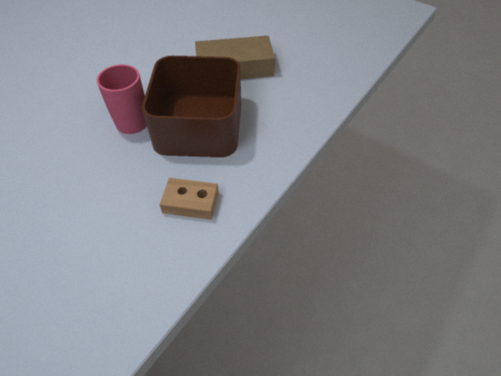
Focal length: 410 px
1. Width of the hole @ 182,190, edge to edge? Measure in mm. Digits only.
12
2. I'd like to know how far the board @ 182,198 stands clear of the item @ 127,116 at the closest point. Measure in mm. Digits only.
116
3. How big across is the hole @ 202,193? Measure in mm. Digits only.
14
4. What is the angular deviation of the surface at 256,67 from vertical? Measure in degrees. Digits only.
0
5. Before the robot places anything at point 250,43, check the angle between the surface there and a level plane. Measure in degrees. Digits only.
0
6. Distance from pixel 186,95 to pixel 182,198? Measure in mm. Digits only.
217
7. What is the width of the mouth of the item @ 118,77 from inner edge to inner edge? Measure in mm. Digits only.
52
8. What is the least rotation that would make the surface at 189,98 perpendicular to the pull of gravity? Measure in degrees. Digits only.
2
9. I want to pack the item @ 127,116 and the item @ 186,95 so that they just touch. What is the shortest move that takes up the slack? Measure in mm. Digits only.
10
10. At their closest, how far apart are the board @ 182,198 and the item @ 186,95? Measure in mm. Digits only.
54
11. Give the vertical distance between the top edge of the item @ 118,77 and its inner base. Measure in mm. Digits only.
77
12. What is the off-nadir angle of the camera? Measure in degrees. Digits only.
37
